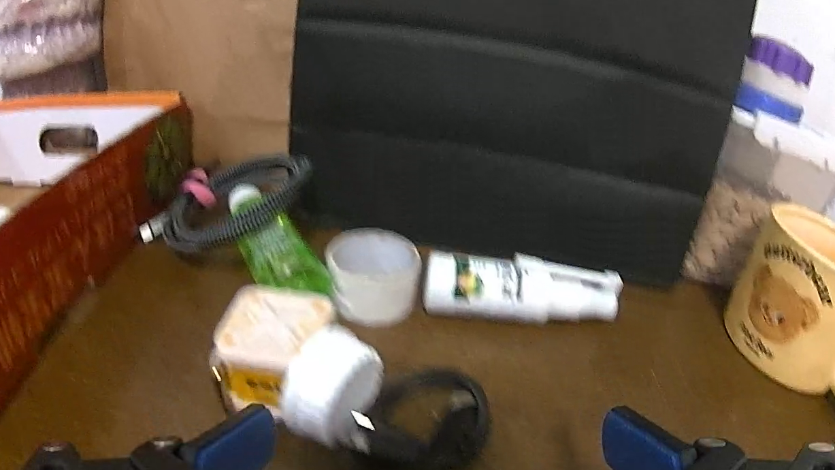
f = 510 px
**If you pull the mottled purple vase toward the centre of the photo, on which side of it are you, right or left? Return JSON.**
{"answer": "right"}

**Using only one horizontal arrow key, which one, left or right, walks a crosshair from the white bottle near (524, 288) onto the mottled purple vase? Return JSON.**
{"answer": "left"}

